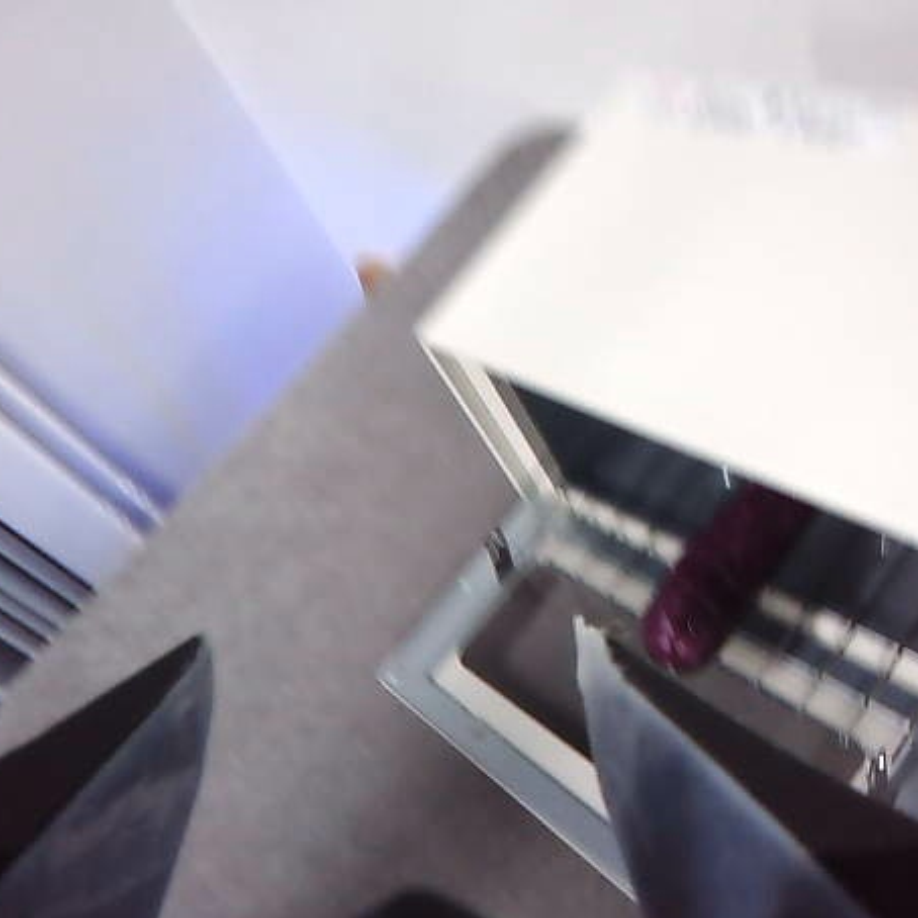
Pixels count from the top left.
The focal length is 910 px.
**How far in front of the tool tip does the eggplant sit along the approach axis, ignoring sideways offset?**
About 27.9 centimetres along the axis.

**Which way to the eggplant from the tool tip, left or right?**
For the eggplant, it's right.

